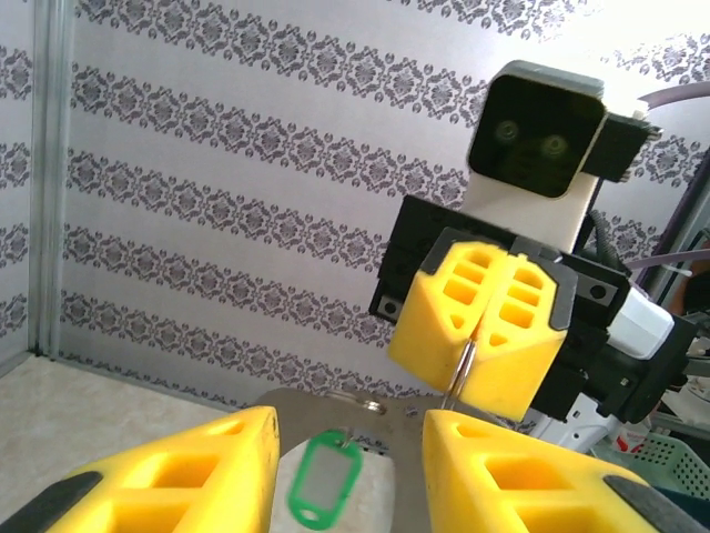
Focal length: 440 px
The camera depth at the point at (476, 67) is 63.6 cm.
The camera depth at the point at (144, 463) is 6.8 cm.
The camera depth at the point at (89, 174) is 74.4 cm.
The camera depth at the point at (128, 347) is 84.8 cm.
